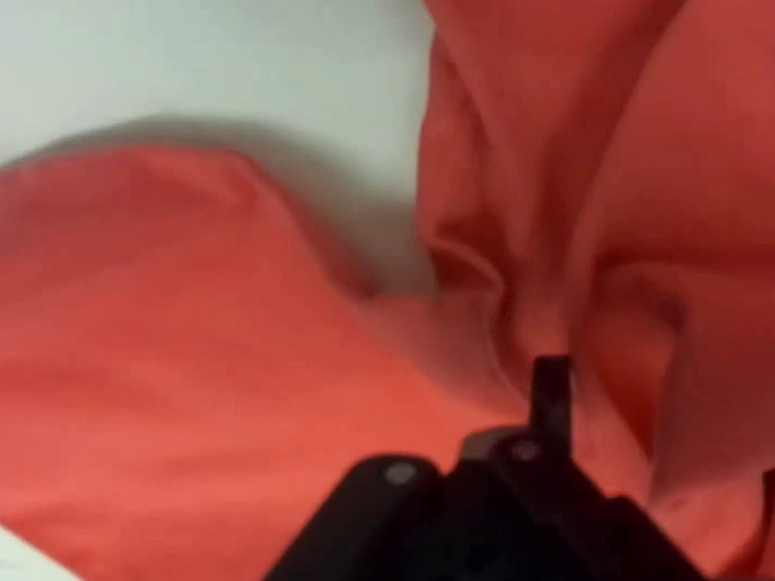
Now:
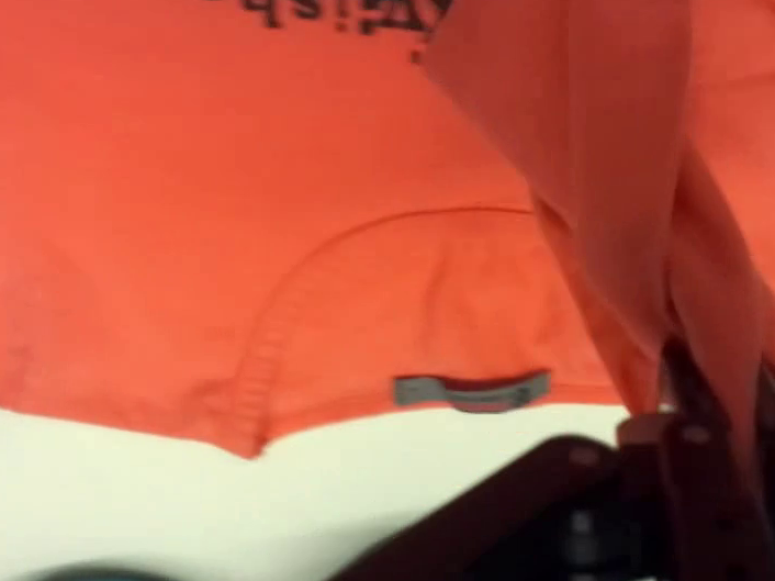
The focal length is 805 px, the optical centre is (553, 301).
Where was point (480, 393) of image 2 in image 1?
out of view
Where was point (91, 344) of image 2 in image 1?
out of view
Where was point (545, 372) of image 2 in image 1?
out of view
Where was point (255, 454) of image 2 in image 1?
out of view
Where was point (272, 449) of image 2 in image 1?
out of view
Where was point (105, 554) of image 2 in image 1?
out of view
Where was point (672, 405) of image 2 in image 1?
on the gripper
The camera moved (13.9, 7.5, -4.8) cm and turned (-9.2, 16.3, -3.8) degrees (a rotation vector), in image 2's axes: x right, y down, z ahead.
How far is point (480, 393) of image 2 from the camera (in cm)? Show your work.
Same point in image 1: out of view, so can't triangulate
Estimated depth ≈ 34.3 cm
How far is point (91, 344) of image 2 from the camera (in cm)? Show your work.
Same point in image 1: out of view, so can't triangulate
Estimated depth ≈ 30.4 cm
